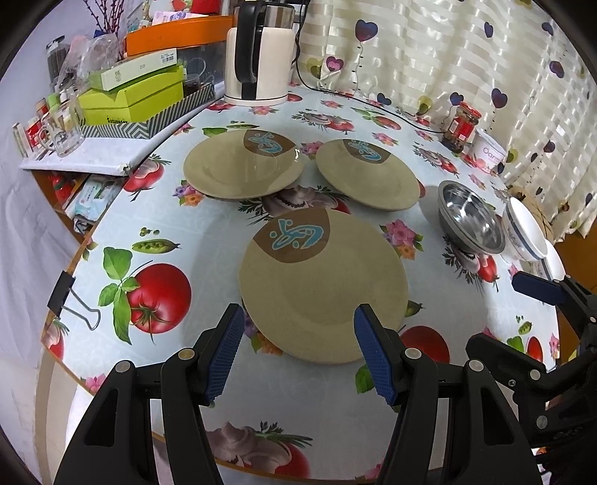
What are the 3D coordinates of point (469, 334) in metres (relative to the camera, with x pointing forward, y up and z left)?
(0.185, -0.091, -0.188)

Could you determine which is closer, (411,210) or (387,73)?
(411,210)

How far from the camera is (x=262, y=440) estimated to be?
0.397 feet

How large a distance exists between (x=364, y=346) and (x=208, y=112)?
457 mm

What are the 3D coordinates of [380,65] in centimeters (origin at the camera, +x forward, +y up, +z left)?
(41.3, 47.2, -21.3)

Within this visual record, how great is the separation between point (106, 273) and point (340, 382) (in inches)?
9.44

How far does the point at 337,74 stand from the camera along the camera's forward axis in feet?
1.60

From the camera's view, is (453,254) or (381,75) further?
(381,75)

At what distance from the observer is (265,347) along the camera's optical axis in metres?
0.16

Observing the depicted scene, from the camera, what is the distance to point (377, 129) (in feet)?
1.34

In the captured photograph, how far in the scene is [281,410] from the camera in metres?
0.14

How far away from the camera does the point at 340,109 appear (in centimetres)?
44.5

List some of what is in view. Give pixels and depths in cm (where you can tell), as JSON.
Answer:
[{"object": "glass mug", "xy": [65, 131]}, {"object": "white kettle", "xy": [259, 56], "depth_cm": 30.5}, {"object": "steel bowl", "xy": [470, 218], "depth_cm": 27.4}]

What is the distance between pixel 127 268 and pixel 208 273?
0.292 feet

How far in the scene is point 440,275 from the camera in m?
0.22

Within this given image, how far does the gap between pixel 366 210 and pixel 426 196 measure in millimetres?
124

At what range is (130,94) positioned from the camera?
241 millimetres

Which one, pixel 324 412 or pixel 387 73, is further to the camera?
pixel 387 73
